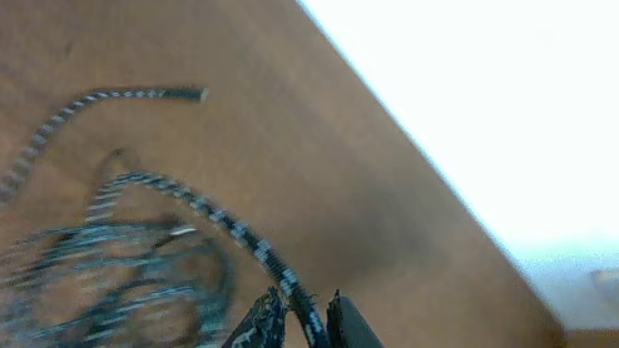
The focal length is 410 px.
In terms of distance to the camera, which is greater: the spot at (470, 51) or the spot at (275, 222)?
Answer: The spot at (470, 51) is more distant.
How far back from the lens is the spot at (39, 73)? Report lengths in centimeters.
Answer: Close to 33.5 centimetres.
Would the spot at (153, 282) be farther from the viewpoint than the spot at (364, 23)?
Answer: no
What distance separates the spot at (470, 51) from the spot at (153, 282)? Report lengths in centimeters.
Answer: ~51.7 centimetres
Which has the lower depth value, the spot at (456, 65) or the spot at (226, 129)?
Answer: The spot at (226, 129), it seems.
Estimate how far the spot at (275, 222) lies from the spot at (456, 65) in the physical scene. Report lengths in centimeters.
Answer: ~37.5 centimetres
Could you work out the distance between the spot at (39, 73) and the spot at (364, 23)? Report lengths in centimeters.
Answer: That's roughly 44.1 centimetres.
